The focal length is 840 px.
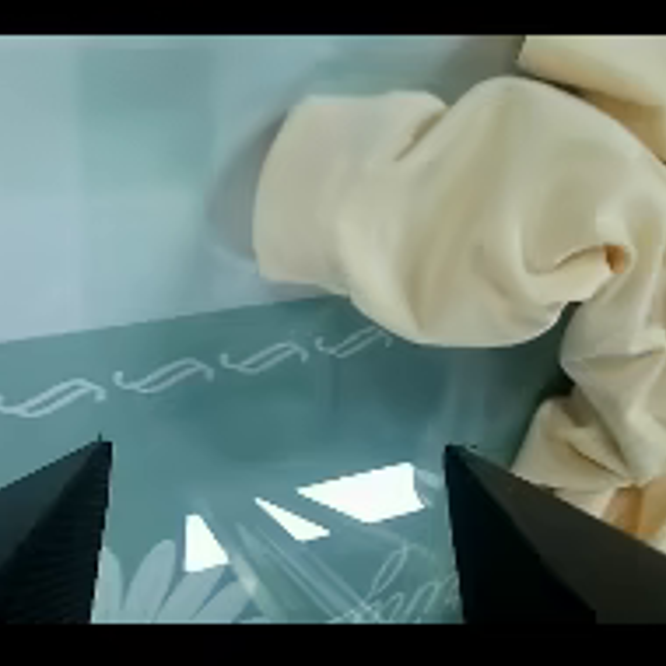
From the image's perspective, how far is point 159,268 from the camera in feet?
0.81

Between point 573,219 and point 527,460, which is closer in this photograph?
point 573,219

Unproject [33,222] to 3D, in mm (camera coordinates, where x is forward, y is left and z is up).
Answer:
(223, 81, 30)

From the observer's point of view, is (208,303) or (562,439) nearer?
(208,303)

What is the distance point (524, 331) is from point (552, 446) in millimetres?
109

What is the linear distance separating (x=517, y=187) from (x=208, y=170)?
90mm

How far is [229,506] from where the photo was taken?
0.28m

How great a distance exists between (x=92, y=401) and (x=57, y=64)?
0.10m

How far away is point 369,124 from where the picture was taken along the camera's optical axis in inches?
9.69

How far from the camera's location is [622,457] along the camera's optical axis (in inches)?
12.88

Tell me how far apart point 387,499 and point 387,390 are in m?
0.05

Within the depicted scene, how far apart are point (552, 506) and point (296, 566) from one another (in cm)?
22.3

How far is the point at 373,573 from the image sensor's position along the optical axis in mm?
331

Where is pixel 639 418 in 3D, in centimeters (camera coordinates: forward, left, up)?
(31.2, -11.1, -3.1)

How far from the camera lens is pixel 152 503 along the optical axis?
0.27m

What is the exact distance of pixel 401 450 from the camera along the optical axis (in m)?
0.32

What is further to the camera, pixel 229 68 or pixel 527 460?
pixel 527 460

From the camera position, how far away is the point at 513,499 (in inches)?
3.92

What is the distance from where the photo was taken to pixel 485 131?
0.25 meters

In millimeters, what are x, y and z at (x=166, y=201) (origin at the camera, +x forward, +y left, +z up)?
(243, 48, 38)

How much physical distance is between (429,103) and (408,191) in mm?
27
